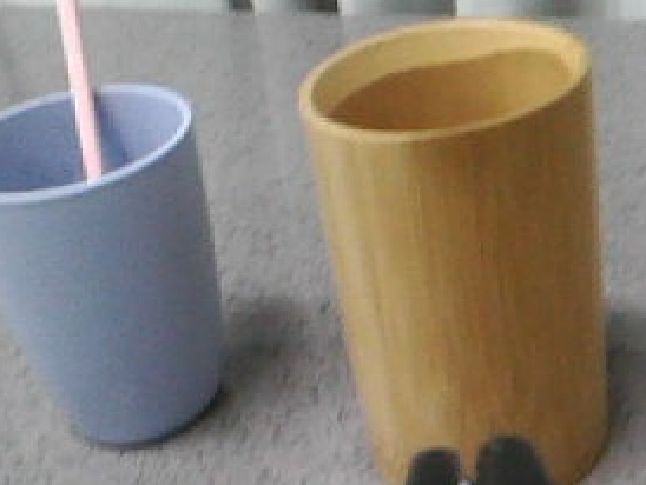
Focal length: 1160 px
Input: How far off is the blue cup at (93, 264) from the surface at (607, 34)?
Output: ~40.2 centimetres
Input: What's the depth of the blue cup at (93, 264) in this frame?
Output: ~36.3 centimetres
Input: In this picture, how far from the camera is the surface at (354, 429)?
Output: ~39.8 centimetres
Input: What distance is the surface at (78, 476) from the camera at?
Output: ~40.5 centimetres
Input: Do you think the surface at (111, 222) or the surface at (607, 34) is closer to the camera?
Output: The surface at (111, 222)
Input: what is distance of the surface at (317, 370) to the camera
Output: ~43.1 centimetres
Input: Report the depth value at the surface at (479, 142).
Output: ~28.7 centimetres
Input: Measure how far the surface at (78, 476) and the surface at (317, 370) are from each other.
Output: ~8.8 centimetres
